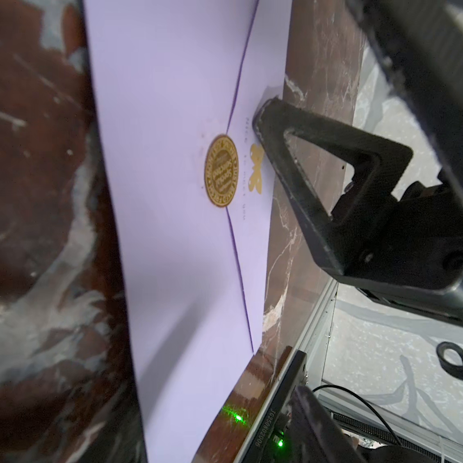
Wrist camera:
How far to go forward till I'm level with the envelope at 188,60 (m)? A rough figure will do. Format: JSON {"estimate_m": 0.04}
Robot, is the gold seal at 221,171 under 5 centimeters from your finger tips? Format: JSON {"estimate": false}
